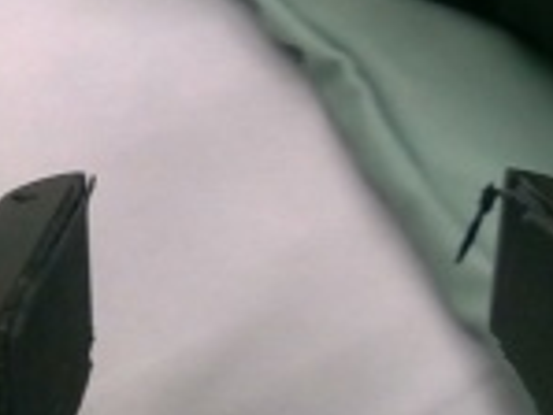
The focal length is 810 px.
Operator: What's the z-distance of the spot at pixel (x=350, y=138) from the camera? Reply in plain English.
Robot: From where the picture was taken, the spot at pixel (x=350, y=138) is about 15.6 cm away.
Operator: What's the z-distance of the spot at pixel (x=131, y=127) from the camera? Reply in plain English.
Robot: From where the picture was taken, the spot at pixel (x=131, y=127) is about 15.8 cm away.
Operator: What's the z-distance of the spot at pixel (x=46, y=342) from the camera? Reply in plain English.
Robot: From where the picture was taken, the spot at pixel (x=46, y=342) is about 7.8 cm away.
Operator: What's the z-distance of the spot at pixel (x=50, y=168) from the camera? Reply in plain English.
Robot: From where the picture was taken, the spot at pixel (x=50, y=168) is about 15.2 cm away.
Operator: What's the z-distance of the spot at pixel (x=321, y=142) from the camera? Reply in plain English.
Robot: From where the picture was taken, the spot at pixel (x=321, y=142) is about 15.7 cm away.
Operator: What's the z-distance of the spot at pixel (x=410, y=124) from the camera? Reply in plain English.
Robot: From where the picture was taken, the spot at pixel (x=410, y=124) is about 15.6 cm away.
